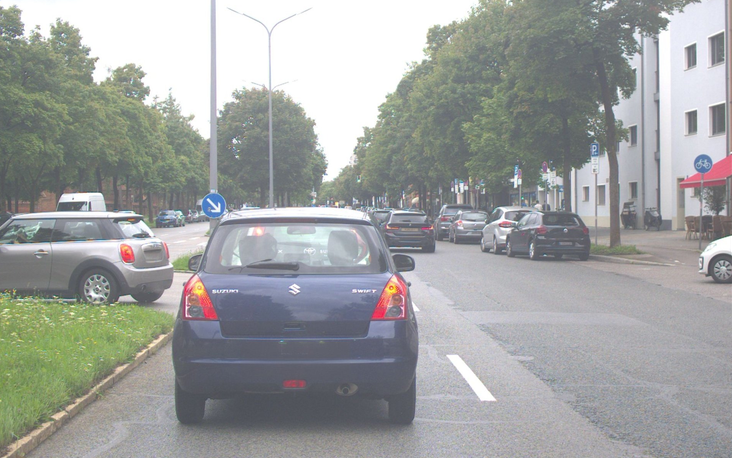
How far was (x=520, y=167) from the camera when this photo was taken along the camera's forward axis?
2252 inches

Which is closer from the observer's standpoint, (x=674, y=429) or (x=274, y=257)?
(x=274, y=257)

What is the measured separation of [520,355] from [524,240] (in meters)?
26.9

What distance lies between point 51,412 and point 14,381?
0.81m

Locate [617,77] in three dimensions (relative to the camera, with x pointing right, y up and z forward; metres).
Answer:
(7.58, 4.52, 39.54)

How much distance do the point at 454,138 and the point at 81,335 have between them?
175 feet

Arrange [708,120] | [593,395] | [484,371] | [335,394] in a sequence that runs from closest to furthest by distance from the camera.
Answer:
1. [335,394]
2. [593,395]
3. [484,371]
4. [708,120]

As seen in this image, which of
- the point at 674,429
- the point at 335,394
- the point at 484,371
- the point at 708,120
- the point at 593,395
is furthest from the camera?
the point at 708,120

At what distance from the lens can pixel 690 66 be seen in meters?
59.7

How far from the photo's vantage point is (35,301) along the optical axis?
15401 mm

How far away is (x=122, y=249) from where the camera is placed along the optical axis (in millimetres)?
18772

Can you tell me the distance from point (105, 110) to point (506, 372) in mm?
66490

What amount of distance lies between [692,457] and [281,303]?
2.78 m

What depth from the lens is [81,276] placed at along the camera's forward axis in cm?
1891

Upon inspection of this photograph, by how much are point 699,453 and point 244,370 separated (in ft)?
9.76

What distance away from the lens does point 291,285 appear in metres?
8.69

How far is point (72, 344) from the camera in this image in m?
11.3

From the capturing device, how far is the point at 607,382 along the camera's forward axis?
11672 millimetres

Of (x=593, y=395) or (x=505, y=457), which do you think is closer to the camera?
(x=505, y=457)

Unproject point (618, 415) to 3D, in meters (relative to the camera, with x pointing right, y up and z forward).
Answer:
(1.88, -1.38, 9.80)

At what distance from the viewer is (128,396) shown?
10.5 metres

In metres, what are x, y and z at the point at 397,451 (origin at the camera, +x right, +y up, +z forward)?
(0.20, -1.40, 8.31)

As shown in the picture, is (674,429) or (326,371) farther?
(674,429)
